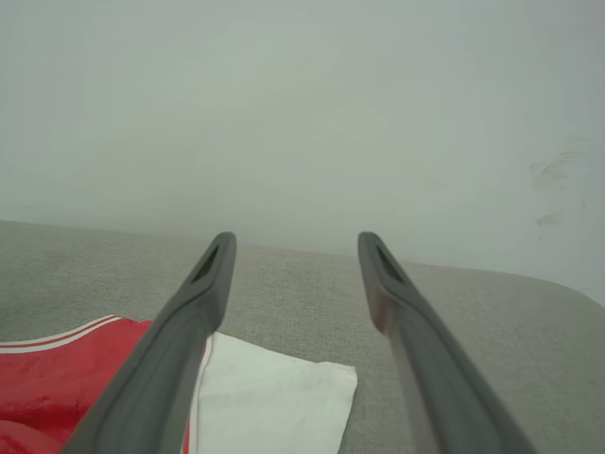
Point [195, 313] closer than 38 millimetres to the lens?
No
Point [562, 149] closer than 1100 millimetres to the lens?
Yes
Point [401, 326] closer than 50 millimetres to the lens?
No
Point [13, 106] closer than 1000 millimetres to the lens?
Yes
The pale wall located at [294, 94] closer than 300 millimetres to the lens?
No
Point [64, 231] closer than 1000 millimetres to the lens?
Yes
